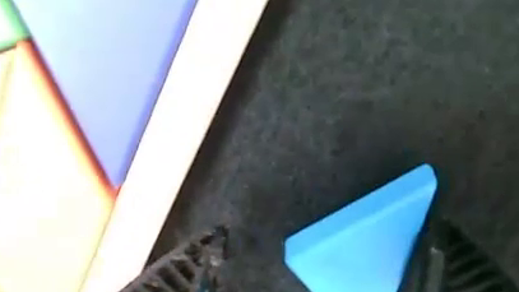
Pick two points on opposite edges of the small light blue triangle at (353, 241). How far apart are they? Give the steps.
Real size ≈ 2.1 cm
Opposite edges: (310, 225), (405, 262)
Size in pixels = √((405 − 310)² + (262 − 225)²) = 102 px
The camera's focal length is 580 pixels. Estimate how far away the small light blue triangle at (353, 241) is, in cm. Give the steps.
Depth = focal length × real size / size in pixels = 580 × 2.1 / 102 = 11.9 cm
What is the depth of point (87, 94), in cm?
10.9
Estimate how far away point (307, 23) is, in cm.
10.6
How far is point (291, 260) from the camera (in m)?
0.123
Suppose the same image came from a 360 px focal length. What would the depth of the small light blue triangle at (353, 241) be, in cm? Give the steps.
Depth = focal length × real size / size in pixels = 360 × 2.1 / 102 = 7.4 cm
